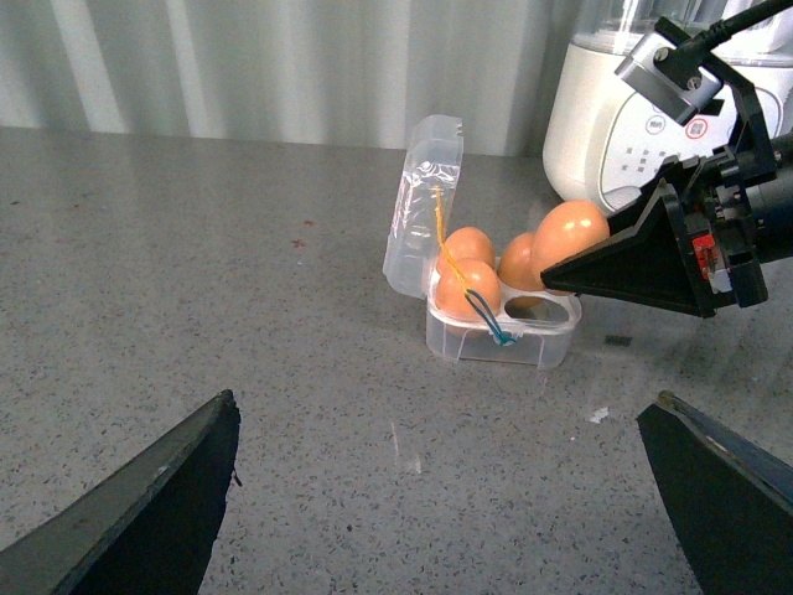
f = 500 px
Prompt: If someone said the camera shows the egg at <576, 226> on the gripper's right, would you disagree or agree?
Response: agree

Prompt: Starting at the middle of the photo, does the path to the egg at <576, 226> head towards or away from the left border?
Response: away from

